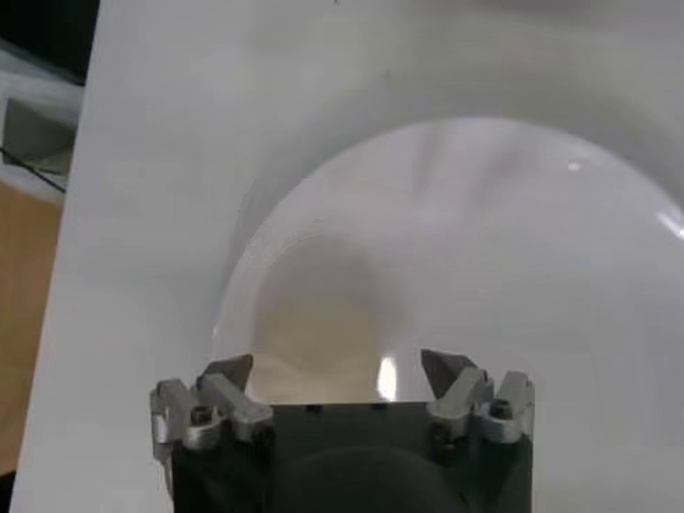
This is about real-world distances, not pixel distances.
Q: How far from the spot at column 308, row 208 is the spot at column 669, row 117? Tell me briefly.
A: I get 9.4 in.
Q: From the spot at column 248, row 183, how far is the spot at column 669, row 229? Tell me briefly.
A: I get 10.2 in.
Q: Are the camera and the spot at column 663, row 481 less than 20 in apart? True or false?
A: True.
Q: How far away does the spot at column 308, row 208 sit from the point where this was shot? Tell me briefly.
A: Maybe 11.0 in.
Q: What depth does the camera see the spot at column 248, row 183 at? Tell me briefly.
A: Approximately 11.9 in.
